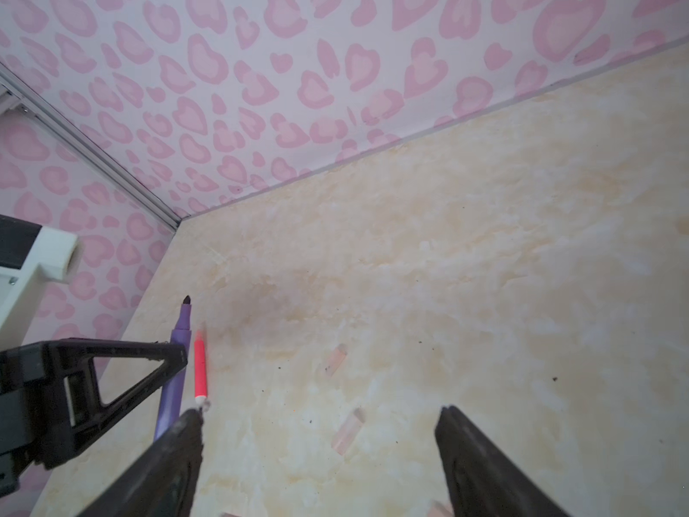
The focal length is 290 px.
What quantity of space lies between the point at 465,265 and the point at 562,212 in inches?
4.32

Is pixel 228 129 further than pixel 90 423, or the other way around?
pixel 228 129

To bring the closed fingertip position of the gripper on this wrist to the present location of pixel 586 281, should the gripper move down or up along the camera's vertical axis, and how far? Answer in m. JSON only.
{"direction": "up", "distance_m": 0.031}

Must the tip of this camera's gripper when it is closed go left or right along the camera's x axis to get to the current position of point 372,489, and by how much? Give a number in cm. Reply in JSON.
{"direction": "right", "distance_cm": 3.4}

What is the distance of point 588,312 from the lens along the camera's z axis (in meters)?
0.275

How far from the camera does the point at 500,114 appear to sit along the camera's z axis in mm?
454

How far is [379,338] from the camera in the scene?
1.123 ft

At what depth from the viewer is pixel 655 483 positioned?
210 mm

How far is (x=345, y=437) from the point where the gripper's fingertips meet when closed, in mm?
239

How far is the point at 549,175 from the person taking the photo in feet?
1.194

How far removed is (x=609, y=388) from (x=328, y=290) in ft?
0.946

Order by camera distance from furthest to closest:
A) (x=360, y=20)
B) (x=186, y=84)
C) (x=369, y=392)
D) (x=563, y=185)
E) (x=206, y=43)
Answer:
1. (x=186, y=84)
2. (x=206, y=43)
3. (x=360, y=20)
4. (x=563, y=185)
5. (x=369, y=392)

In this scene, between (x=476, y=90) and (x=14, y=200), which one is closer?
(x=476, y=90)

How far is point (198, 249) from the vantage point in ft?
2.105

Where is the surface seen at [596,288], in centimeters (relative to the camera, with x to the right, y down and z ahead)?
(22.5, 2.5, 28.3)

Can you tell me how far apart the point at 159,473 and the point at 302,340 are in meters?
0.325

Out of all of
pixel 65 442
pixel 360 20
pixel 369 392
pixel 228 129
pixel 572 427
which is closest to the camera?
pixel 65 442

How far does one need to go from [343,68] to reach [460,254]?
33.6cm

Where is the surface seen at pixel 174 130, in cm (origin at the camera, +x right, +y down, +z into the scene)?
(-36.8, -25.7, 59.0)

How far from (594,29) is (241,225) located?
623mm

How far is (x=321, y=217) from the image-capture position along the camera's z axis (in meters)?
0.506

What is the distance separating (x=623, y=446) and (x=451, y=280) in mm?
174

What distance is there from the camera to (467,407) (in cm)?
27.3

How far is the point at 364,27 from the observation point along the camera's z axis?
42.7 centimetres

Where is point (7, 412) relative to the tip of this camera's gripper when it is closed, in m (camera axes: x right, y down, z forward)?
(-0.160, 0.022, 0.036)

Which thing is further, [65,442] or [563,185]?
[563,185]

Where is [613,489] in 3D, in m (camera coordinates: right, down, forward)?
(0.183, 0.148, 0.215)
